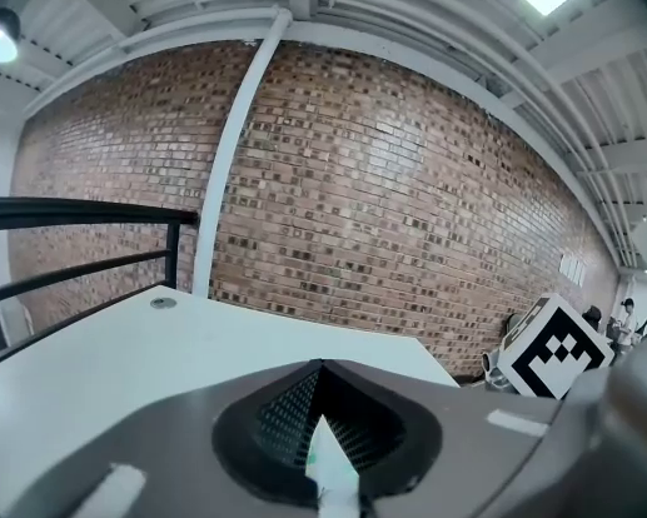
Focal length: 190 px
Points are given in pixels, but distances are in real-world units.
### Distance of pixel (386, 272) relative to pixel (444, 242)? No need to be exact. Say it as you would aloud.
Forty-eight centimetres.

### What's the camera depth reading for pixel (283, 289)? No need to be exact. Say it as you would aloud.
One hundred fifteen centimetres.

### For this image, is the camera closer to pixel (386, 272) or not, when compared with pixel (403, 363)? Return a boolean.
False

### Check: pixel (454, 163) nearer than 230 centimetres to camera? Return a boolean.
True

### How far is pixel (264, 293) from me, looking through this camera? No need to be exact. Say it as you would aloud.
One hundred fourteen centimetres.

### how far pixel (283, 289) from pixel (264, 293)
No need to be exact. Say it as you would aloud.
Twelve centimetres.

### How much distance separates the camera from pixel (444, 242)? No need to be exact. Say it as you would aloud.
One hundred seventeen centimetres.

